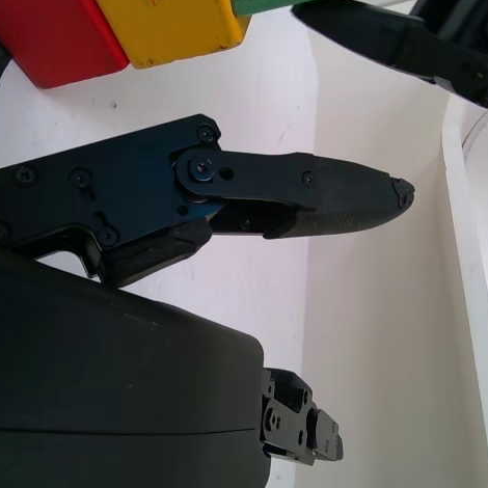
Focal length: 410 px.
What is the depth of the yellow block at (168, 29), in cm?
14.5
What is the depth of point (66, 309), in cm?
6.1
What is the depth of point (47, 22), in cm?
14.6
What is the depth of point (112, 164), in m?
0.083
